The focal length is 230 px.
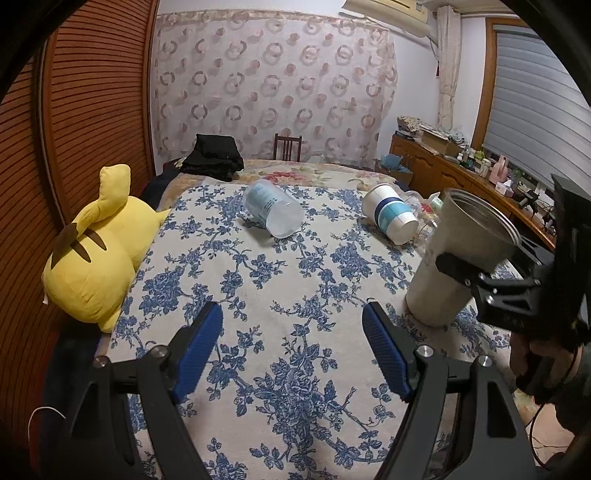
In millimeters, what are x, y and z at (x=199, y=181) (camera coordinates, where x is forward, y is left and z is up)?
(974, 445, 301)

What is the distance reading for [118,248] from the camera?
0.419m

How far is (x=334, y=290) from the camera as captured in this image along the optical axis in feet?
0.796

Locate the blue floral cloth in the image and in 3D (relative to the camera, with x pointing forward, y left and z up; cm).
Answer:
(288,303), at (22.2, 0.6, -5.8)

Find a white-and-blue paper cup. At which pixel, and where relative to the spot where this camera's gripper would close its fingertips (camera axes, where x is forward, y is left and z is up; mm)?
(390,214), offset (183, -142, 80)

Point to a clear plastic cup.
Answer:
(273,211)

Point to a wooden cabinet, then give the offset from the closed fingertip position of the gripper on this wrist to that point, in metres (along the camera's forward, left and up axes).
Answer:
[462, 174], offset (1.102, -1.195, 0.543)

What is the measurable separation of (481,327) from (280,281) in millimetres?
270

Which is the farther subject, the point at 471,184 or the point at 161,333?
the point at 471,184

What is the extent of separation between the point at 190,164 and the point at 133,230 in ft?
2.282

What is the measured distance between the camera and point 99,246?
376 millimetres

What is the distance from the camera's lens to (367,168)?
2.119 m

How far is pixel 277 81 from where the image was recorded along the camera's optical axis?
1.576 m

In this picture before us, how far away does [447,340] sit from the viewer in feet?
0.633

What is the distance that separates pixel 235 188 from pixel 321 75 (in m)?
1.842

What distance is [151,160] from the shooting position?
1000 millimetres

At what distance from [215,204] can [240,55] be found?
185.8cm

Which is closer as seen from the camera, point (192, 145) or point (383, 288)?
point (383, 288)

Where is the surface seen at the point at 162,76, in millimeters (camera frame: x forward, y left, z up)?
(1314, 1156, 1478)

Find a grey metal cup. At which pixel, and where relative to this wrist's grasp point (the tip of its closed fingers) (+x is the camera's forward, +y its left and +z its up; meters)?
(440, 289), offset (0.049, -0.138, -0.007)

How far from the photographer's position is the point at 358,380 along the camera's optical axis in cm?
16.1

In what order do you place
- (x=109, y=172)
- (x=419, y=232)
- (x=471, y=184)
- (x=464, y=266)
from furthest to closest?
(x=471, y=184) → (x=109, y=172) → (x=419, y=232) → (x=464, y=266)

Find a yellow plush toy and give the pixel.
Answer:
[96, 251]
